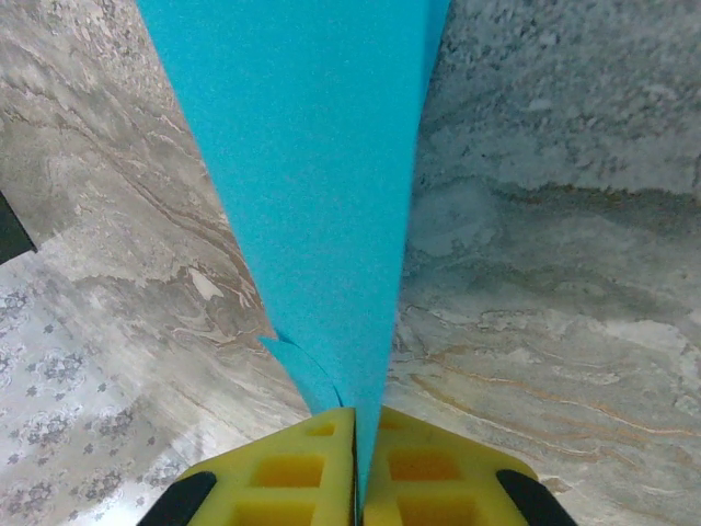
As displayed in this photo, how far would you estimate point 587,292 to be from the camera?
0.263ft

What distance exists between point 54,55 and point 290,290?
0.392 ft

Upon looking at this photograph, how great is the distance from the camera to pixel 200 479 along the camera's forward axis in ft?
0.205

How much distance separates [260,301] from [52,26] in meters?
0.115

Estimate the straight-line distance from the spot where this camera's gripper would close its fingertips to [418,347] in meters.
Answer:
0.036

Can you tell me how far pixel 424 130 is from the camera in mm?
81

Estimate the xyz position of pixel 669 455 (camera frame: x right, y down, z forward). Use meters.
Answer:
(0.069, 0.041, 0.091)

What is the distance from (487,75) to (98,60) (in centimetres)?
12.7

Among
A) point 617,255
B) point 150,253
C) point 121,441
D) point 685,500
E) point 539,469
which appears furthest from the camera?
point 121,441

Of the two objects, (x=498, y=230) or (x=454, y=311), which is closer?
(x=498, y=230)

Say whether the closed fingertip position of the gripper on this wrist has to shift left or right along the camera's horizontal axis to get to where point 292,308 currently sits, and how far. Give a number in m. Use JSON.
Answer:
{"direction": "left", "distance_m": 0.021}

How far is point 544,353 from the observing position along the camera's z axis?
0.096 meters

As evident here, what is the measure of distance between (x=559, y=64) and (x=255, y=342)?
16.6 cm

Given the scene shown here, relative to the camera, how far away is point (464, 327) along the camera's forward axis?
0.106 meters

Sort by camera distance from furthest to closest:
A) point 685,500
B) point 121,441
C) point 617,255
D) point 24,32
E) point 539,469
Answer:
1. point 121,441
2. point 24,32
3. point 539,469
4. point 685,500
5. point 617,255

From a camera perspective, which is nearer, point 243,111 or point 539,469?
point 243,111

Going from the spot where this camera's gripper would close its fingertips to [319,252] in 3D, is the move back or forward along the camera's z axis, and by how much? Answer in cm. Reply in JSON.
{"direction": "forward", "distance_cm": 2.1}

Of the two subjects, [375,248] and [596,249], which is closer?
[596,249]

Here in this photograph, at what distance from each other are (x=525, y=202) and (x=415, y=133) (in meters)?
0.024

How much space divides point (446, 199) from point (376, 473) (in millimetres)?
53

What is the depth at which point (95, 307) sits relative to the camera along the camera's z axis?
0.370 meters

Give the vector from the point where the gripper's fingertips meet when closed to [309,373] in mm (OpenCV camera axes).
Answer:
(-17, 7, 72)

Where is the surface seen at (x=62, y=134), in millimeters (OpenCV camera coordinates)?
(-128, -57, 188)

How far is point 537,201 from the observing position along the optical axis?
0.076 metres

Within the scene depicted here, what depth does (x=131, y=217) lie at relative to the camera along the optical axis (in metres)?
0.196

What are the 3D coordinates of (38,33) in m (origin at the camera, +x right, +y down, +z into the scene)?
(-0.108, -0.080, 0.147)

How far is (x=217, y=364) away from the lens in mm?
252
